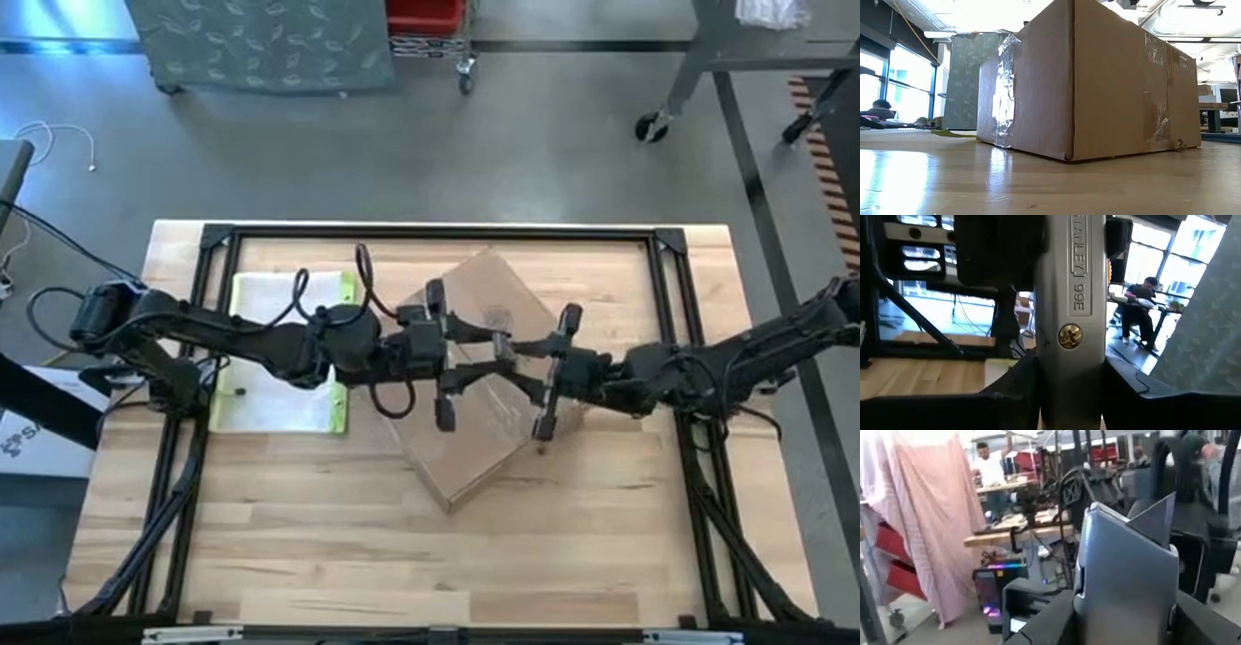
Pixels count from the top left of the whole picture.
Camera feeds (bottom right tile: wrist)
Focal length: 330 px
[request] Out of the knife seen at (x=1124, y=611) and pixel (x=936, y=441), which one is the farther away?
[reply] pixel (x=936, y=441)
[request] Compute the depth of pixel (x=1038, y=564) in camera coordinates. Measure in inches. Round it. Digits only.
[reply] 82
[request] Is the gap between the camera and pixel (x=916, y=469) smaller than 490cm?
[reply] yes
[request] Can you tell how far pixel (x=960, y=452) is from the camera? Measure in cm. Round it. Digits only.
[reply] 338
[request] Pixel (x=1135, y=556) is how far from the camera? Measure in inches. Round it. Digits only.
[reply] 3
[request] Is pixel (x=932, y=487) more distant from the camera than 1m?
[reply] yes
